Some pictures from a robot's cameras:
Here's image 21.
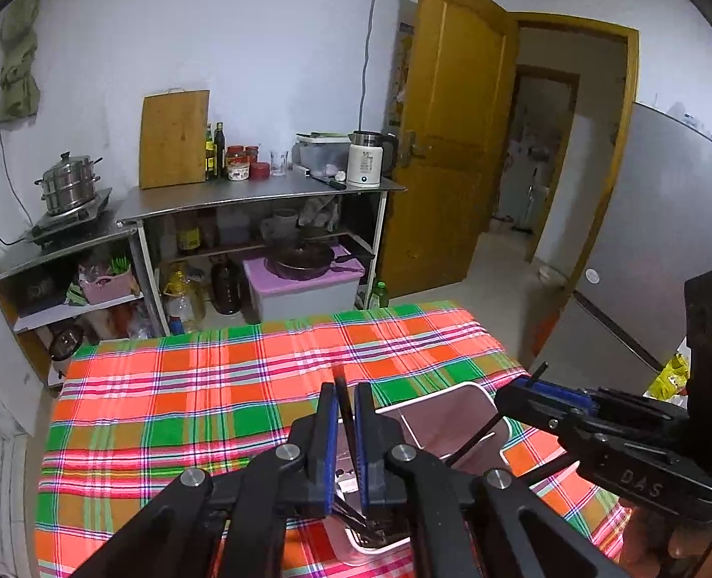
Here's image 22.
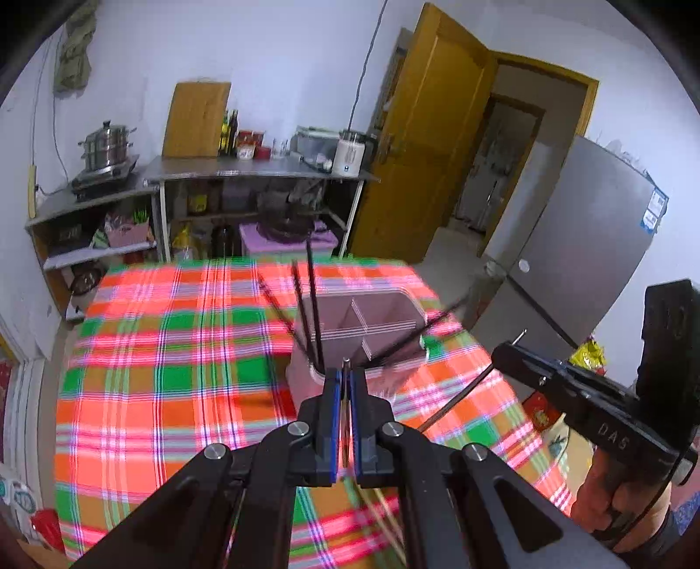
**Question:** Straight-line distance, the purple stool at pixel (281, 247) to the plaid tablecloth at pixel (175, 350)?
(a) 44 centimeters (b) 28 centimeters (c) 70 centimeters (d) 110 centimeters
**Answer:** (d) 110 centimeters

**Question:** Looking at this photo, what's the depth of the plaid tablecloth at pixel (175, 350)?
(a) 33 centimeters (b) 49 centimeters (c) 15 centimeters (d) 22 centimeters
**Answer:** (a) 33 centimeters

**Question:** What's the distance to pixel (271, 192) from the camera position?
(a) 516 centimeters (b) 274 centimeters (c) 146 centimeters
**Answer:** (c) 146 centimeters

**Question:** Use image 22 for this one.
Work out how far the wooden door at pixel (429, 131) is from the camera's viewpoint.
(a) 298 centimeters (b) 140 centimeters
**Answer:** (b) 140 centimeters

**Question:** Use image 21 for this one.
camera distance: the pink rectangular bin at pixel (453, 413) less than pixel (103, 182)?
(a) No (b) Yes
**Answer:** (b) Yes

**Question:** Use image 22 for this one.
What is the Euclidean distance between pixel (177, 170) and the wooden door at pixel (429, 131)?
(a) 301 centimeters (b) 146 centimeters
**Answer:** (b) 146 centimeters

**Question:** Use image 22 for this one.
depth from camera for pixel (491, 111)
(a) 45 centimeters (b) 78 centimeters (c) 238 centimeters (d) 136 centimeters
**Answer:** (c) 238 centimeters

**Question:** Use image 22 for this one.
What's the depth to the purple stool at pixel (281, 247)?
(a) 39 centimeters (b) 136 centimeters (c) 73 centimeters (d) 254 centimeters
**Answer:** (b) 136 centimeters

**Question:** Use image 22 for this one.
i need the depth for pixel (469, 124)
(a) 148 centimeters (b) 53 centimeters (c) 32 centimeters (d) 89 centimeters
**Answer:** (a) 148 centimeters

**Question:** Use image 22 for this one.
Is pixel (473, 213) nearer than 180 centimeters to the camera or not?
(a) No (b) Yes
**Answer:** (a) No

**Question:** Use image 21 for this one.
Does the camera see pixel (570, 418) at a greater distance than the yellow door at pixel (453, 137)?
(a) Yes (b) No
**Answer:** (b) No

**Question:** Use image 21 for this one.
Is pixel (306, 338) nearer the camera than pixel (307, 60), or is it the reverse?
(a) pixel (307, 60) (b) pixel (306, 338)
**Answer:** (b) pixel (306, 338)

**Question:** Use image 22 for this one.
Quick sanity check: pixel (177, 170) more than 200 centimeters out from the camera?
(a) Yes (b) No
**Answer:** (b) No

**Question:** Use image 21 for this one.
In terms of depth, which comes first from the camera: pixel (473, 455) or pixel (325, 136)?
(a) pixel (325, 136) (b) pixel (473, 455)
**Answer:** (b) pixel (473, 455)

